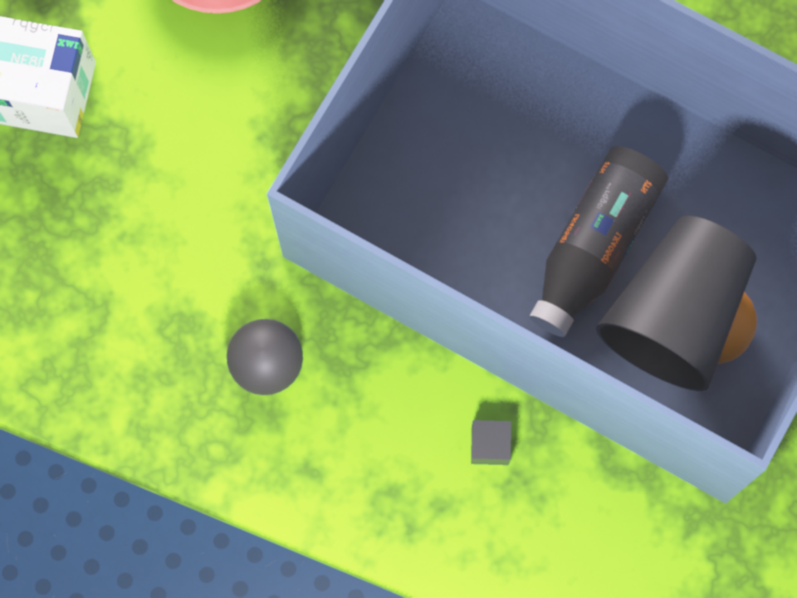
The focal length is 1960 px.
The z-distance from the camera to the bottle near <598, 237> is 1.44m.
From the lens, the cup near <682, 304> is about 1.34m away.
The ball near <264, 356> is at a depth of 1.42m.
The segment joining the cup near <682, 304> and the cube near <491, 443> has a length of 0.19m.
